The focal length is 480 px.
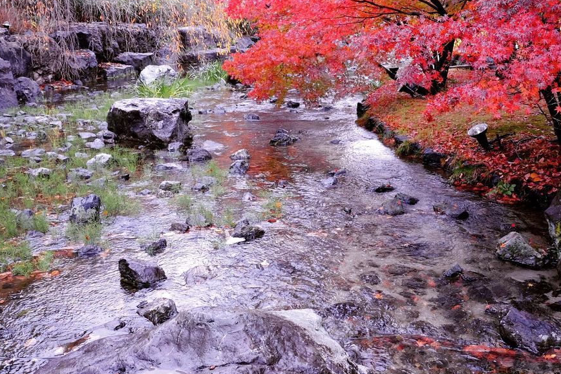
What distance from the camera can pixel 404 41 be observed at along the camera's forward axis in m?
7.38

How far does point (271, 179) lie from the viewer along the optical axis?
899 centimetres

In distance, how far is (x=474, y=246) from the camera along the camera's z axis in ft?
20.1

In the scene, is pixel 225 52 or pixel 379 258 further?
pixel 225 52

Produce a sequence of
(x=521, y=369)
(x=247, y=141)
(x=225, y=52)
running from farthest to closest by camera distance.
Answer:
(x=225, y=52) > (x=247, y=141) > (x=521, y=369)

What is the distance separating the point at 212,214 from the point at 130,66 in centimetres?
1445

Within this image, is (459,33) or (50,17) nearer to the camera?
(459,33)

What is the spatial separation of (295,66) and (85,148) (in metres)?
4.96

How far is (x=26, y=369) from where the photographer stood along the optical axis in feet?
13.2

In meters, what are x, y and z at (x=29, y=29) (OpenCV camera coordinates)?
(-7.96, -5.02, 15.31)

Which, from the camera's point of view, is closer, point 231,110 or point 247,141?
point 247,141

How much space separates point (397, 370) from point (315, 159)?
6.71 metres

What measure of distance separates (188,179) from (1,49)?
403 inches

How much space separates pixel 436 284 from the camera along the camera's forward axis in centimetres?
529

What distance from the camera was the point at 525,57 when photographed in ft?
19.4

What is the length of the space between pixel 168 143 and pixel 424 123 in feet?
19.5

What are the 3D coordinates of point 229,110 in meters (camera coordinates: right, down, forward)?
(-1.68, -2.53, 15.74)

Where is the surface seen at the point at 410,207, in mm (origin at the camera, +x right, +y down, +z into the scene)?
(2048, 313, 7530)

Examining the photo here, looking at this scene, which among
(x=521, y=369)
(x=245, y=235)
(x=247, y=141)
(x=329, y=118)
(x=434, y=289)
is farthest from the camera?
(x=329, y=118)

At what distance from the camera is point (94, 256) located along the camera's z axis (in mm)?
6019

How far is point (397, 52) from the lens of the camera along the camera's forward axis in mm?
7704

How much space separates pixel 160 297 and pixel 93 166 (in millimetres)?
5265

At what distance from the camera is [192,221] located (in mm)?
6942
